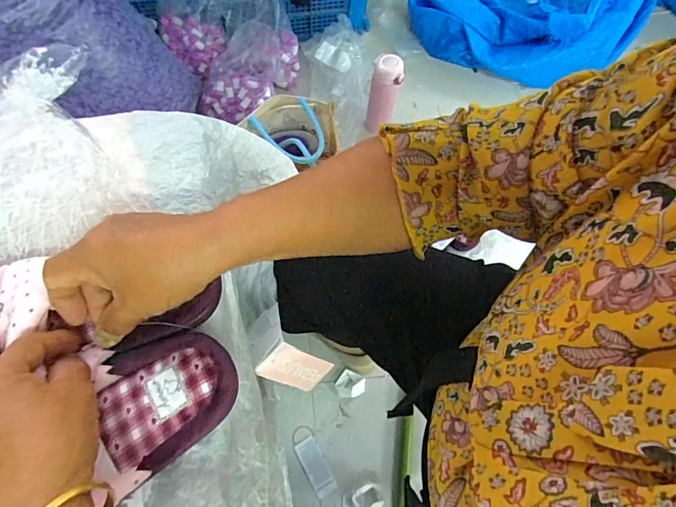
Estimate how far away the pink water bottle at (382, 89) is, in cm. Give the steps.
Edge pixels: (390, 53), (376, 134)
Physical size ≈ 18.8 cm
Size in the image = √((390 - 376)² + (134 - 53)²) = 82 px
Focal length ≈ 420 px
Distance from the camera = focal length · physical size / size in the image = 420 · 18.8 / 82 = 96.3 cm
